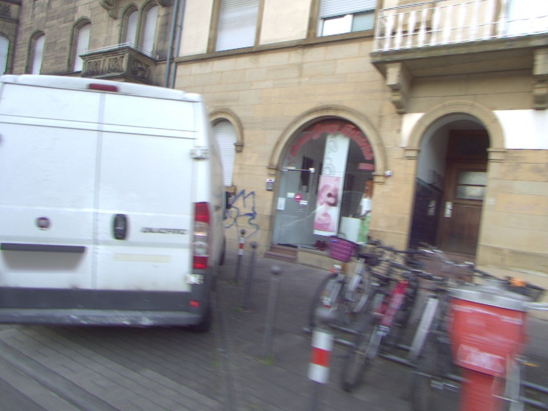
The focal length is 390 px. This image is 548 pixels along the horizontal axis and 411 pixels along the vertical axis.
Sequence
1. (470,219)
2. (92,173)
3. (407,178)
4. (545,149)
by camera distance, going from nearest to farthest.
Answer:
1. (92,173)
2. (545,149)
3. (407,178)
4. (470,219)

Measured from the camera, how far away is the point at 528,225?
6843 millimetres

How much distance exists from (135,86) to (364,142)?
636 centimetres

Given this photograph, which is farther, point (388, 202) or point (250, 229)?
point (250, 229)

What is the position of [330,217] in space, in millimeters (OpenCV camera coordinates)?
(1374, 280, 9587)

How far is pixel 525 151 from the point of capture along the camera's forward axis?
6.99 metres

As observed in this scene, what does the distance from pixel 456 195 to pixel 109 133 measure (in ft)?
29.8

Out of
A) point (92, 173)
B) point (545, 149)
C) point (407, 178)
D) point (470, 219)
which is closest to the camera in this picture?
point (92, 173)

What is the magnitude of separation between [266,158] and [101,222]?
23.1 ft

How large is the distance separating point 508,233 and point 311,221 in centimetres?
599

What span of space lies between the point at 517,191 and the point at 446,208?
3.29 meters

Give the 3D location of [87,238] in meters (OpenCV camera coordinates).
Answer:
(-1.65, 0.29, 3.61)

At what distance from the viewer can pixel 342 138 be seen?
9.63 meters

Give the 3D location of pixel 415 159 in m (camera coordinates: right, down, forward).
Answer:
(2.96, -0.93, 8.16)

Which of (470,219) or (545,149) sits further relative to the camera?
(470,219)

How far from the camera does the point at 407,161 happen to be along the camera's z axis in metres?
8.24

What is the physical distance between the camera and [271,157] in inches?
403

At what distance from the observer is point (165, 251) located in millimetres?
3679

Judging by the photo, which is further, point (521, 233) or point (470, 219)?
point (470, 219)

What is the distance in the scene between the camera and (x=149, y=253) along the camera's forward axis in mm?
3663

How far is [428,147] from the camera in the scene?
8823mm

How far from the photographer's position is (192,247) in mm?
3701

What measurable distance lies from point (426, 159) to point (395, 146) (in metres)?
0.92
